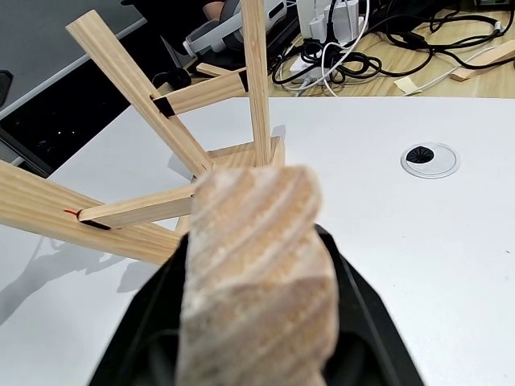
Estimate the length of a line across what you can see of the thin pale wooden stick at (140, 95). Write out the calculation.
Real size ≈ 3.1 cm
Endpoints: (131, 103), (152, 86)
Size in the image = √((152 − 131)² + (103 − 86)²) = 27 px
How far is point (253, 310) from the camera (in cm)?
6.2
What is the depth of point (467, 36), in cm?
41.3
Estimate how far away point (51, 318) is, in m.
0.331
